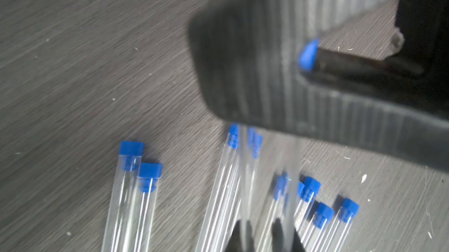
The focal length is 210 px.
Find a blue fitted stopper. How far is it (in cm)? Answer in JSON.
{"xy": [323, 216], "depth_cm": 20.5}
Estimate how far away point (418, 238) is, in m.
0.257
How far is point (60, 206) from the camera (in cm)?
15.2
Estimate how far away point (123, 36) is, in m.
0.185
